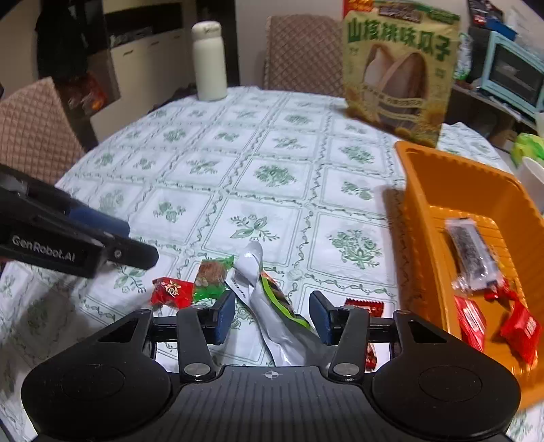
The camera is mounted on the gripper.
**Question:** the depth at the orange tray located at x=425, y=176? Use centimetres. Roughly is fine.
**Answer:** 25 centimetres

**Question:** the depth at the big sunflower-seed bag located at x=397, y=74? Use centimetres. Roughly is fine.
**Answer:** 30 centimetres

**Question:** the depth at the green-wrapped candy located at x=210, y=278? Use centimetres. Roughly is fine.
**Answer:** 20 centimetres

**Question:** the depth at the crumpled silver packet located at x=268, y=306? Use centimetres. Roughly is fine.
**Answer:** 17 centimetres

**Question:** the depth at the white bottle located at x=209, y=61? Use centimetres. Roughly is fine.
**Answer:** 43 centimetres

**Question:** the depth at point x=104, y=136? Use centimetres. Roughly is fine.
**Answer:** 168 centimetres

